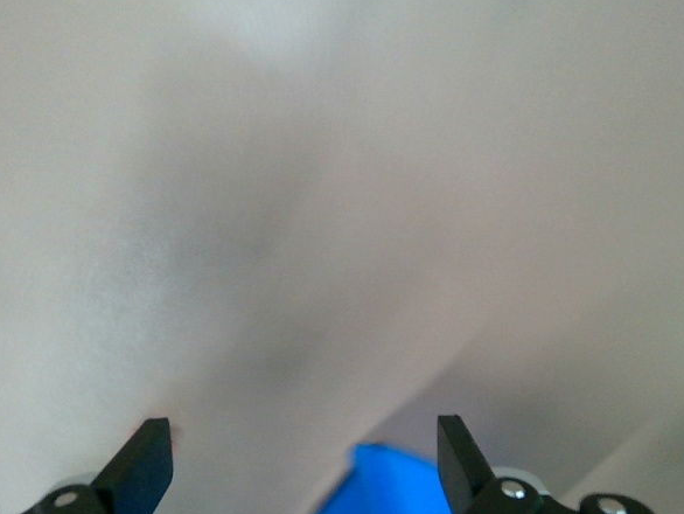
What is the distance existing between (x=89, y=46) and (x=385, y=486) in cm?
42.4

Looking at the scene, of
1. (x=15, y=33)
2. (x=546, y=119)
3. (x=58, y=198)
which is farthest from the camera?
(x=546, y=119)

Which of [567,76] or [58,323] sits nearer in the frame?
[567,76]

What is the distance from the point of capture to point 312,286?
381mm

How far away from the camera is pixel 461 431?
0.134 meters

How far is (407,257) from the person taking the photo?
1.254 feet

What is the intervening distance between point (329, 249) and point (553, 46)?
222mm

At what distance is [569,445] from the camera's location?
519 mm

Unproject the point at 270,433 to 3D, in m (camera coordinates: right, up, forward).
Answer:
(-0.072, -0.176, 0.447)

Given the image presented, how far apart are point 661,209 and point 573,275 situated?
0.091m

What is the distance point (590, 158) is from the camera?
1.202 feet

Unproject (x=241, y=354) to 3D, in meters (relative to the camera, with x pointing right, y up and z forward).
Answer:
(-0.090, -0.087, 0.401)

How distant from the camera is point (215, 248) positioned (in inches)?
13.93

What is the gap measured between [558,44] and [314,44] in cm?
17.5

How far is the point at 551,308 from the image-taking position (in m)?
0.429

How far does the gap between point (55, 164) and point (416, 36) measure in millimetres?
265

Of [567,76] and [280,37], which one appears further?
[567,76]

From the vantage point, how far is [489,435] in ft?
1.616

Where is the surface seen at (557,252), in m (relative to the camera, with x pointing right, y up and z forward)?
(0.191, 0.004, 0.402)

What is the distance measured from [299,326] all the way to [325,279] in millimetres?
51

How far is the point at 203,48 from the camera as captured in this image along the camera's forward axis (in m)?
0.292

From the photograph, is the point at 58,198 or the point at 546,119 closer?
the point at 58,198

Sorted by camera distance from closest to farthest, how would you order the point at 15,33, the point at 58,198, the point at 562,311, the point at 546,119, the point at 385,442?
the point at 15,33
the point at 58,198
the point at 546,119
the point at 562,311
the point at 385,442
